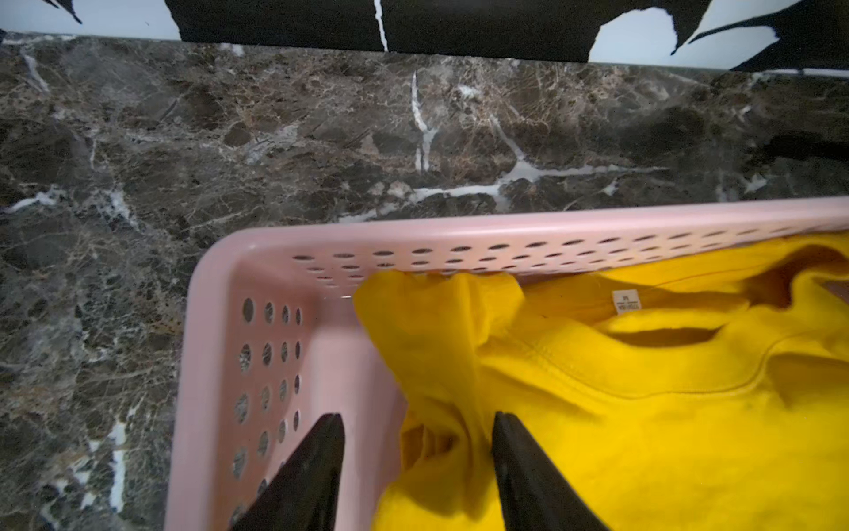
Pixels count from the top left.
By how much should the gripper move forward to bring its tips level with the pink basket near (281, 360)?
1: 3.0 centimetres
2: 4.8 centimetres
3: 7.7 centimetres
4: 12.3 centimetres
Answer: 1: 3.0 centimetres
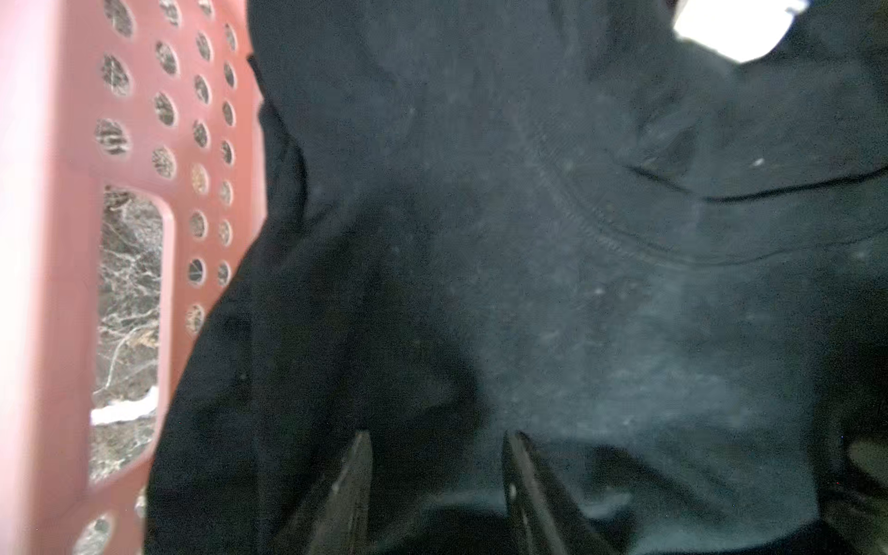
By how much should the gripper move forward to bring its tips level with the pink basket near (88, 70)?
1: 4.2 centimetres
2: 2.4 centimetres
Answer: 2: 2.4 centimetres
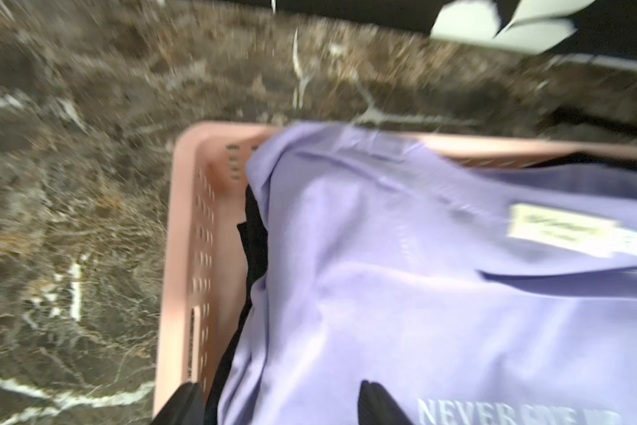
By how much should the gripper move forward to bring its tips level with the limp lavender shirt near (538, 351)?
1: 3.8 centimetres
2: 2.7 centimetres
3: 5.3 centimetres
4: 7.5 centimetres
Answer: 3: 5.3 centimetres
